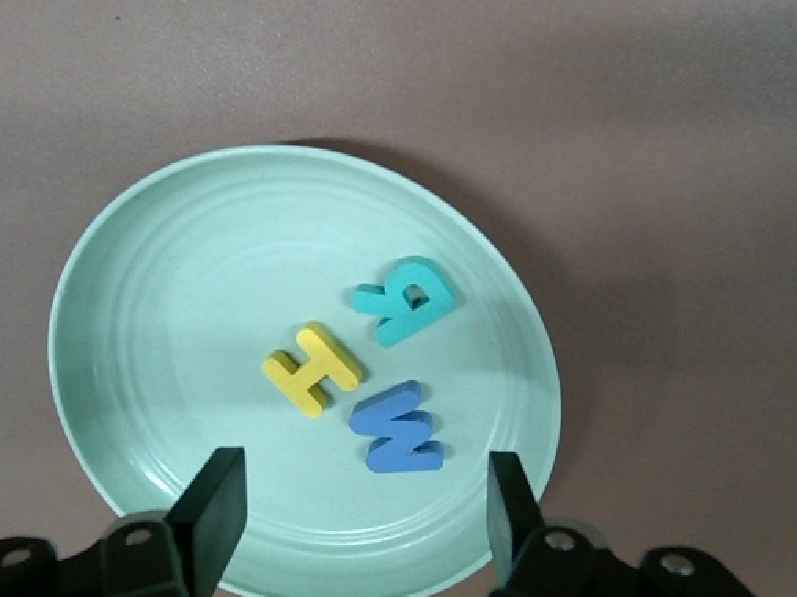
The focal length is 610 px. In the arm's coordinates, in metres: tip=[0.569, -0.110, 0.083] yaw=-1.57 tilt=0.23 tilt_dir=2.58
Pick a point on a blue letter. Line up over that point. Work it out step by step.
Blue letter: pixel (403, 431)
Where the gripper would land: (404, 362)
Error right in the picture: about 0.000 m
Error up in the picture: about -0.027 m
Picture right, in the arm's axes = (cos(yaw), sin(yaw)) = (cos(-1.57), sin(-1.57)) = (0.001, -1.000)
Picture up, in the arm's axes = (-sin(yaw), cos(yaw)) = (1.000, 0.001)
Move = error right * picture right + error up * picture up = 0.000 * (0.001, -1.000) + (-0.027) * (1.000, 0.001) = (-0.027, 0.000) m
New position = tip + move = (0.569, -0.110) + (-0.027, 0.000) = (0.542, -0.110) m
Distance to move = sqrt((-0.027)^2 + 0.000^2) = 0.027 m
Lined up before moving (within 0.02 m)? 0.027 >= 0.02, so no
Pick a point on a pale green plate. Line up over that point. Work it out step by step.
Pale green plate: pixel (148, 354)
Where the gripper would land: (404, 362)
Error right in the picture: about -0.109 m
Error up in the picture: about -0.001 m
Picture right, in the arm's axes = (cos(yaw), sin(yaw)) = (cos(-1.57), sin(-1.57)) = (0.001, -1.000)
Picture up, in the arm's axes = (-sin(yaw), cos(yaw)) = (1.000, 0.001)
Move = error right * picture right + error up * picture up = -0.109 * (0.001, -1.000) + (-0.001) * (1.000, 0.001) = (-0.001, 0.109) m
New position = tip + move = (0.569, -0.110) + (-0.001, 0.109) = (0.568, -0.001) m
Distance to move = sqrt((-0.001)^2 + 0.109^2) = 0.109 m
Lined up before moving (within 0.02 m)? 0.109 >= 0.02, so no
